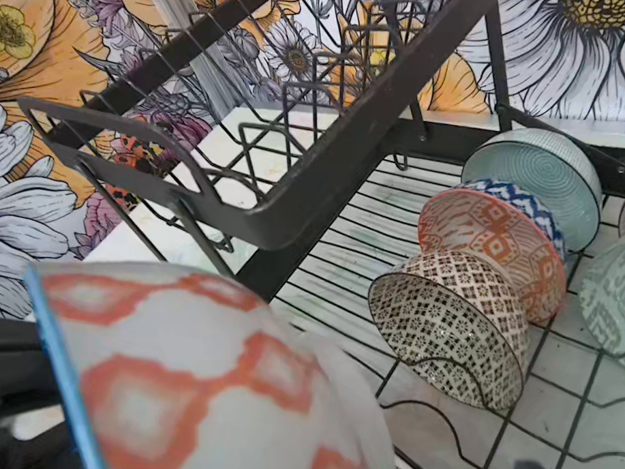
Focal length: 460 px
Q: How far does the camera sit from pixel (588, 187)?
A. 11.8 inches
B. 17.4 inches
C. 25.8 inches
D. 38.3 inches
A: A
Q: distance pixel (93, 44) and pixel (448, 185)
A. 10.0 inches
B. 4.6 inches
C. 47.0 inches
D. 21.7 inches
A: D
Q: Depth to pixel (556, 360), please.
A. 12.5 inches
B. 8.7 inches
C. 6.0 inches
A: A
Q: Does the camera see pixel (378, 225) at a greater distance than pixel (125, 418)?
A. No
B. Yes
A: B
